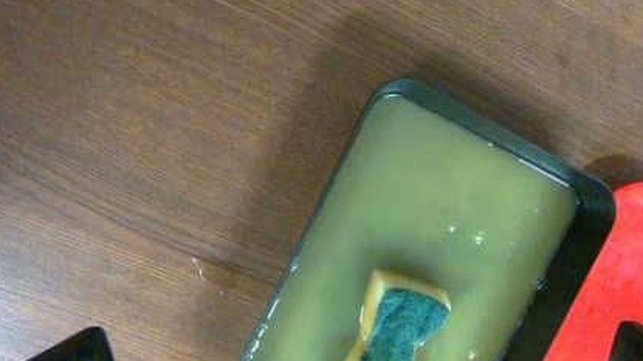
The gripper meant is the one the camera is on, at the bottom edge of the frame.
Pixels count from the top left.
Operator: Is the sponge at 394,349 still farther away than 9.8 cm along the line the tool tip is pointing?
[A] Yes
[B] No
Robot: [A]
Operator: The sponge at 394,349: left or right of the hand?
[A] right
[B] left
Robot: [A]
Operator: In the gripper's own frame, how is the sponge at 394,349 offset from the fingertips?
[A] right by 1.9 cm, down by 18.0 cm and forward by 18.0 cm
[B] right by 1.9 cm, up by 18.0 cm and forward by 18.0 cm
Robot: [A]
